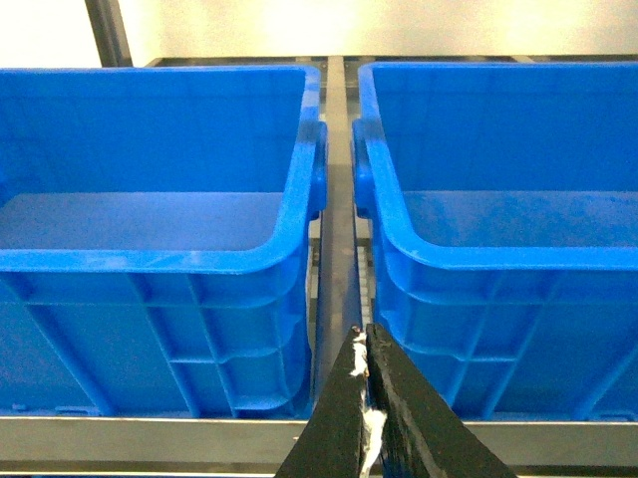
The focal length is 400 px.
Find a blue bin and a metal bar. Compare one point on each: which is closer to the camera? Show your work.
Blue bin: pixel (162, 191), depth ≈ 52.2 cm
Metal bar: pixel (101, 20), depth ≈ 81.5 cm
Compare the depths: 52.2 < 81.5
Closer: blue bin
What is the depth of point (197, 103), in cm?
44.4
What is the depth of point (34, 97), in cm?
44.3
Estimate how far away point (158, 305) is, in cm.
20.1
